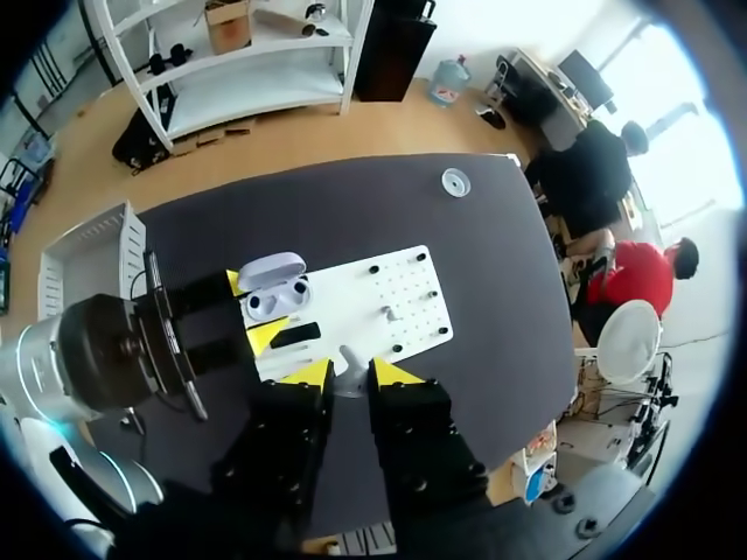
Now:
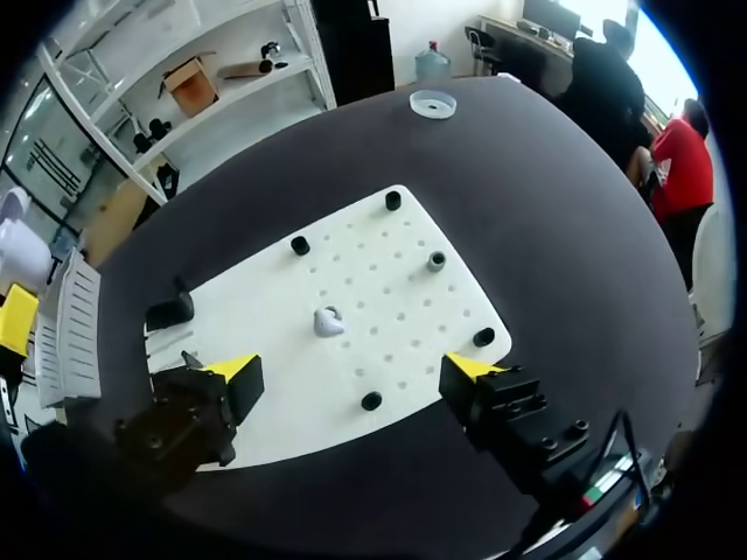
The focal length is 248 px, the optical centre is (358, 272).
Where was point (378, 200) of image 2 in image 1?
[413, 253]
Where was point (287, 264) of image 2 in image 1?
[365, 276]
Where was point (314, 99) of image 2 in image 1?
[331, 64]
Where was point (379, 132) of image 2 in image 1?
[419, 197]
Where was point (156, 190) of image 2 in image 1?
[155, 116]
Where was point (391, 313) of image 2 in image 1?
[409, 312]
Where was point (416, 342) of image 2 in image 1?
[417, 327]
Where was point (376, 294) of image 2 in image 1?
[404, 302]
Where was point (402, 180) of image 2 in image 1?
[426, 241]
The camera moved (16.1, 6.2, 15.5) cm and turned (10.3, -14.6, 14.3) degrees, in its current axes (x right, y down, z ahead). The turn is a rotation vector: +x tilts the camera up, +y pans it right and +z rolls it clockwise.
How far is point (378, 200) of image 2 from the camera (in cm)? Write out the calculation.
Same point in image 1: (413, 253)
Lens distortion: small
With the camera's turn undone = (413, 253) rotated by (-10.3, 14.6, -14.3) degrees = (483, 275)
Shift in x = 483 - 378 = 105 px
Pixels from centre = 483 - 358 = 125 px
Depth = (focal length * move right - pixels from centre * move ahead) / shift = (248 * 16.1 - 125 * 15.5) / 105 = (3992.8 - 1937.5) / 105 = 2055.3 / 105 = 19.6 cm
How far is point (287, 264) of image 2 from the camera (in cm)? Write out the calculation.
Same point in image 1: (365, 276)
Lens distortion: small
With the camera's turn undone = (365, 276) rotated by (-10.3, 14.6, -14.3) degrees = (437, 312)
Shift in x = 437 - 287 = 150 px
Pixels from centre = 437 - 358 = 79 px
Depth = (focal length * move right - pixels from centre * move ahead) / shift = (248 * 16.1 - 79 * 15.5) / 150 = (3992.8 - 1224.5) / 150 = 2768.3 / 150 = 18.5 cm
